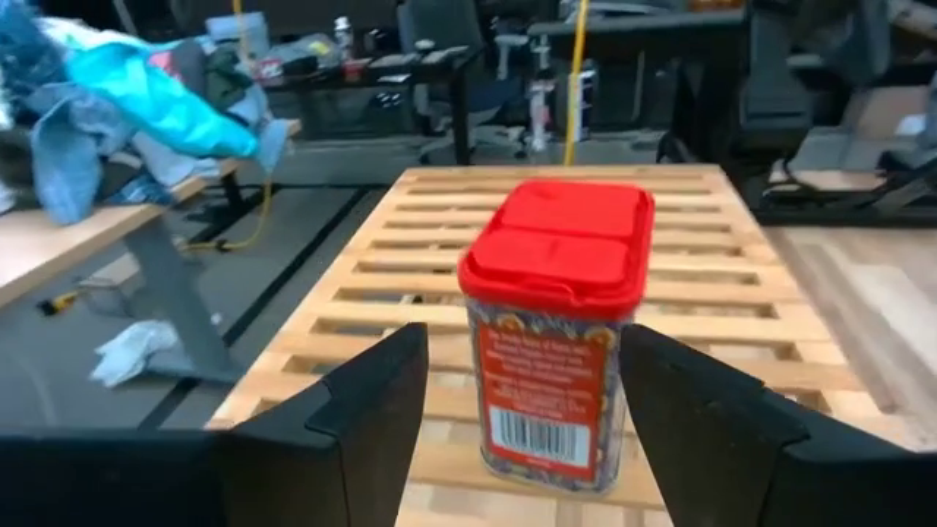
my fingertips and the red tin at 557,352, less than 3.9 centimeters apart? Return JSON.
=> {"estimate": true}
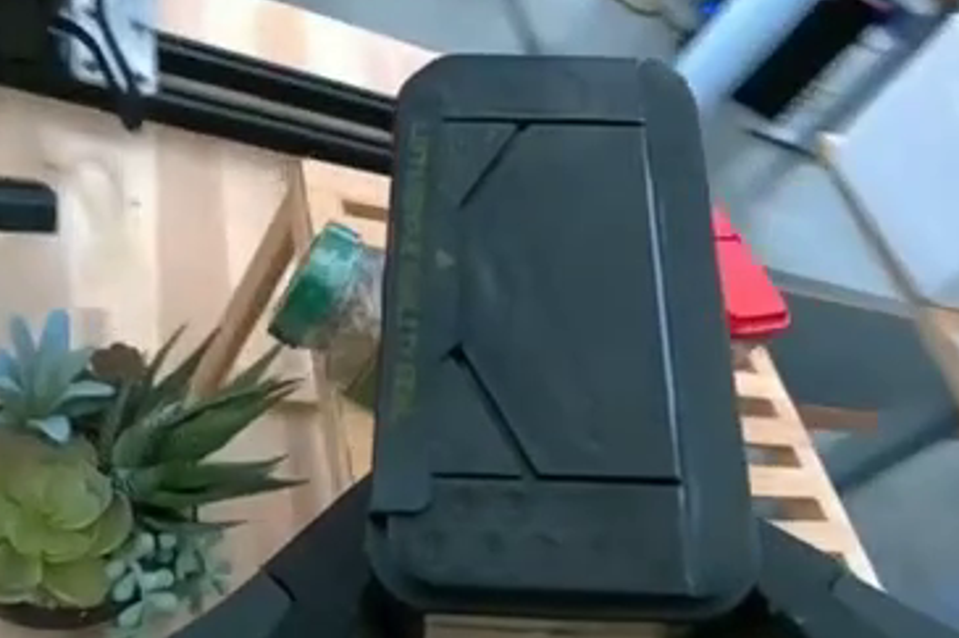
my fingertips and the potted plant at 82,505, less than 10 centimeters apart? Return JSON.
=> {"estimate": false}
